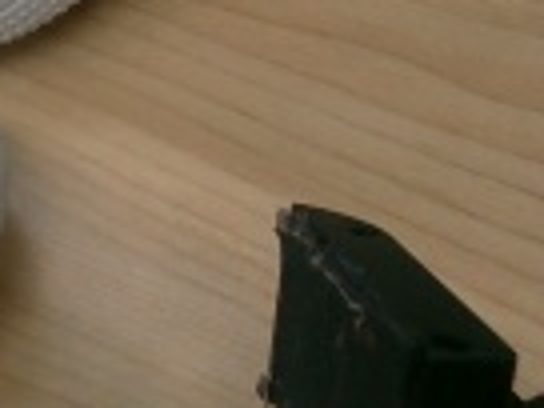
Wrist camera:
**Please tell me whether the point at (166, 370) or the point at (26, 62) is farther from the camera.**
point at (26, 62)

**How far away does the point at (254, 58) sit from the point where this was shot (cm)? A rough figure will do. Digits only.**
19

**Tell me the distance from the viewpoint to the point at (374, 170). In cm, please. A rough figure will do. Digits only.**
18

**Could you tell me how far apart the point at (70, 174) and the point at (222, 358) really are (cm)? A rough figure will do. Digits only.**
5

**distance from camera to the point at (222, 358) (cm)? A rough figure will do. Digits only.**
15

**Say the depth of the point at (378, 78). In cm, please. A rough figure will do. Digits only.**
19

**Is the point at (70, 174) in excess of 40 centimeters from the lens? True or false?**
false

